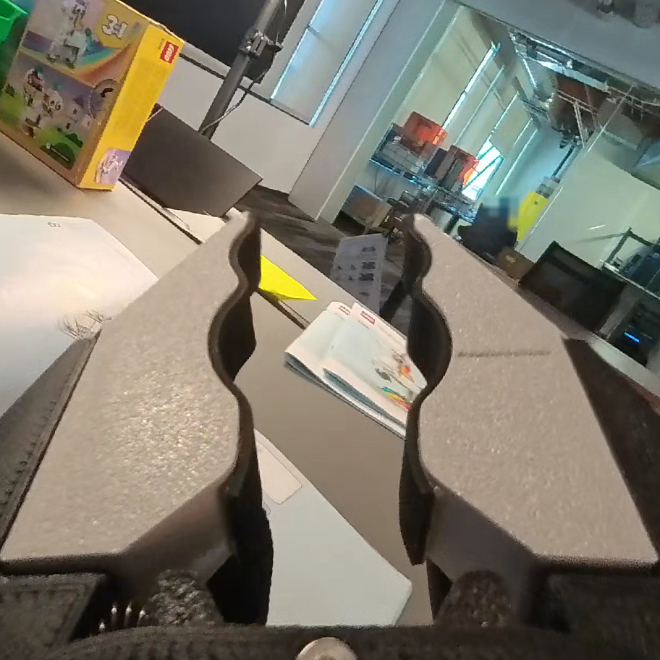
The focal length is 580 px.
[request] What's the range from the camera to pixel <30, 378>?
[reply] ~8.1 in
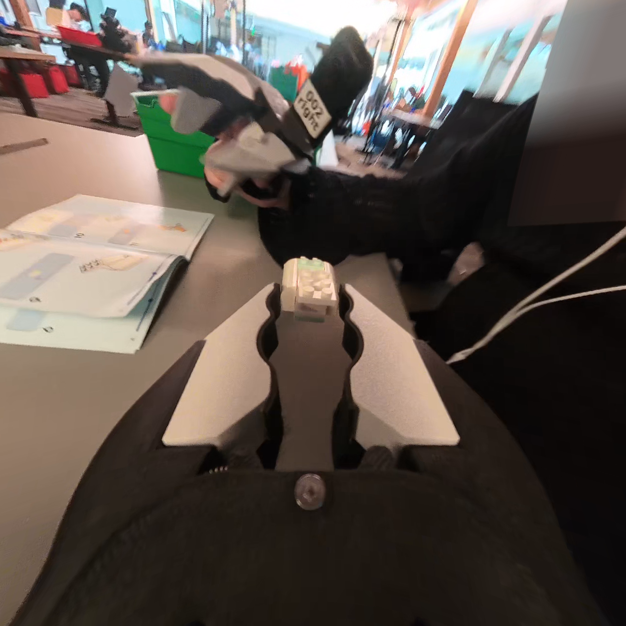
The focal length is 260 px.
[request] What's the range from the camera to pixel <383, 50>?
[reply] ~190.2 in
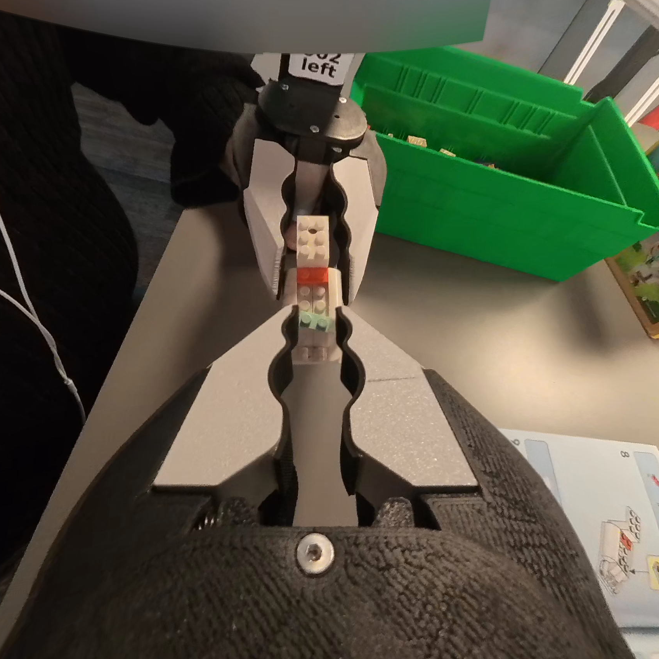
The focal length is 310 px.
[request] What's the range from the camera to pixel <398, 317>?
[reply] ~11.6 in
